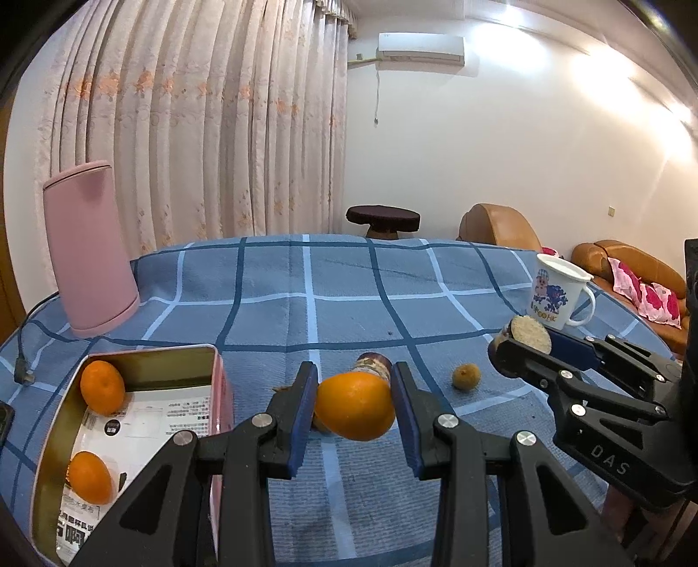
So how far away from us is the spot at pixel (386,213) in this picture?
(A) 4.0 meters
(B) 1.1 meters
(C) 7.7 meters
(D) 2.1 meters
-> (D)
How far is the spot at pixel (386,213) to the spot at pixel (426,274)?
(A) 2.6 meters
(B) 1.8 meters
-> (B)
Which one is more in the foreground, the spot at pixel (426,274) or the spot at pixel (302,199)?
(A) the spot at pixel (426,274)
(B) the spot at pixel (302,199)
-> (A)
